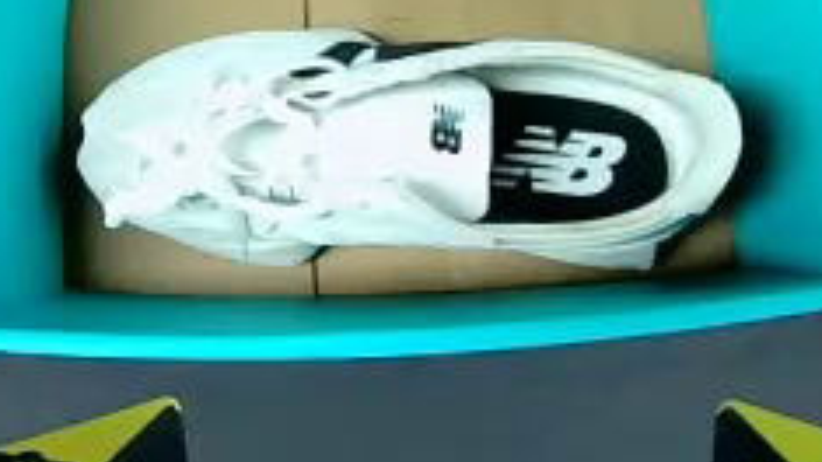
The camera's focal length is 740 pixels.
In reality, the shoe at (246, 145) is 0.073 m wide.
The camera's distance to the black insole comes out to 0.313 m.
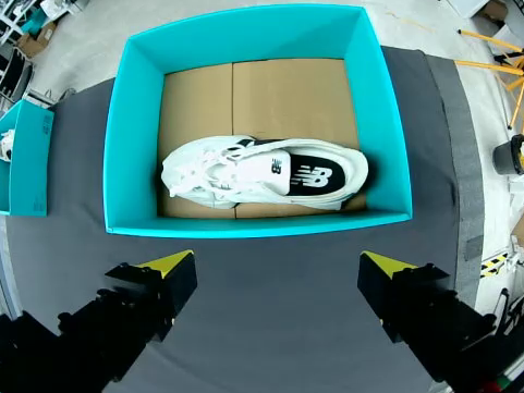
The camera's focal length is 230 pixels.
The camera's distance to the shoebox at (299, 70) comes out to 0.383 m.
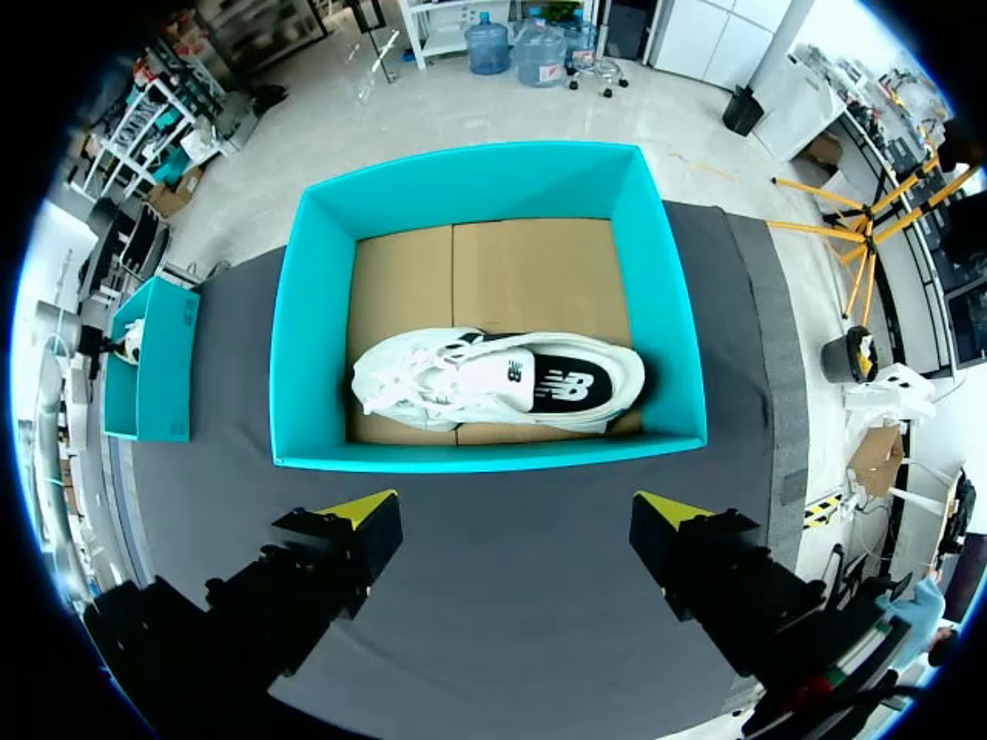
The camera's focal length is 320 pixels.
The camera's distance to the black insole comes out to 0.313 m.
